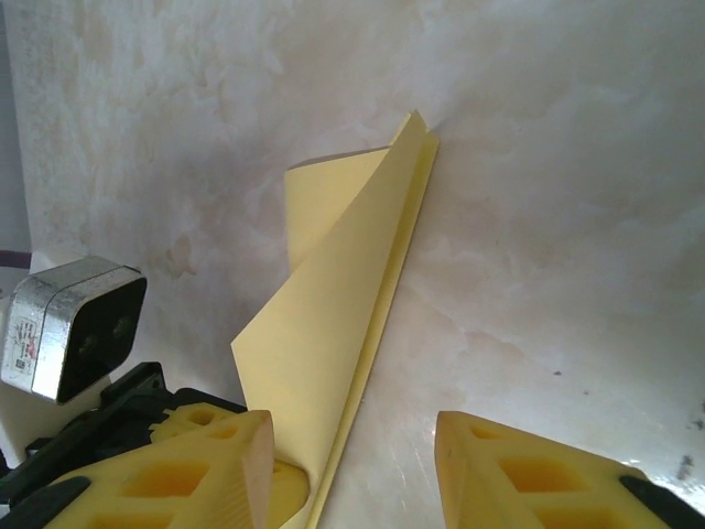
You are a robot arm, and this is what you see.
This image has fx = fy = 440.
How far does the camera sit from the yellow paper at (304, 353)?

150 mm

In which direction and by how much should the end effector translate sideways to align with the yellow paper at (304, 353)?

17 mm left

